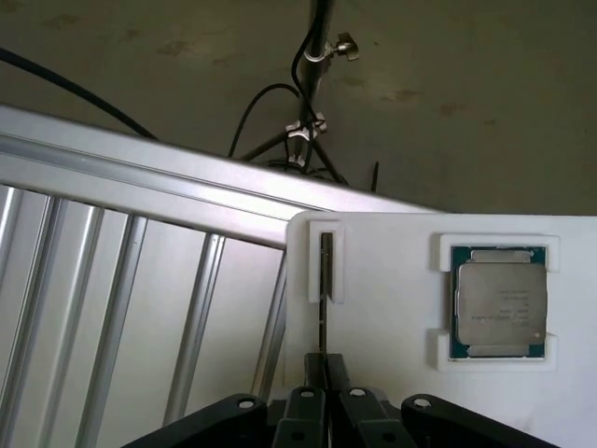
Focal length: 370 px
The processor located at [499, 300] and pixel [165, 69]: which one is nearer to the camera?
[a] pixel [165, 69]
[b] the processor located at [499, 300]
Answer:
b
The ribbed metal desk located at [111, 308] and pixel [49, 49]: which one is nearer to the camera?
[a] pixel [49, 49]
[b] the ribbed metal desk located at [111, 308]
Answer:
b
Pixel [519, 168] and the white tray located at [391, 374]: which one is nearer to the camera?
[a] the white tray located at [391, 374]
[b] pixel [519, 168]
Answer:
a
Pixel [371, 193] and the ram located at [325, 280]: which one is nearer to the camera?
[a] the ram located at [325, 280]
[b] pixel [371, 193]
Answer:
a
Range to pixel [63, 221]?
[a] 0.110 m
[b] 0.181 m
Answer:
b
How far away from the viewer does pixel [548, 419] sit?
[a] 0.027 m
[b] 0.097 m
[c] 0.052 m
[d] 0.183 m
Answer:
d
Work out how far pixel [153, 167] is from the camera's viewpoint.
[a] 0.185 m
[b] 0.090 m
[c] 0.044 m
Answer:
a
